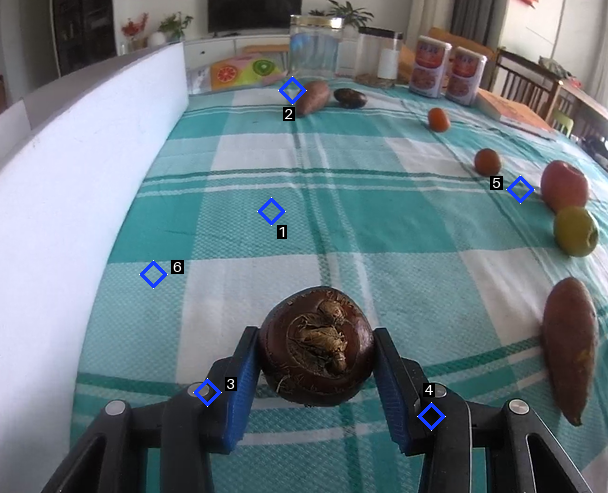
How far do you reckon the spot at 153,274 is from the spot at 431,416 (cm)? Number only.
16.0
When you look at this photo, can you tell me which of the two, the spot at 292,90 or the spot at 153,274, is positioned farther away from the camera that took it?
spot at 292,90
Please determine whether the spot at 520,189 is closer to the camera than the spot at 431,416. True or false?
False.
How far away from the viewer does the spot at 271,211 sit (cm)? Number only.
20.2
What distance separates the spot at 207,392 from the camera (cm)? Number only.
7.4
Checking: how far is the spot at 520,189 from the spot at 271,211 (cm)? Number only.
27.8
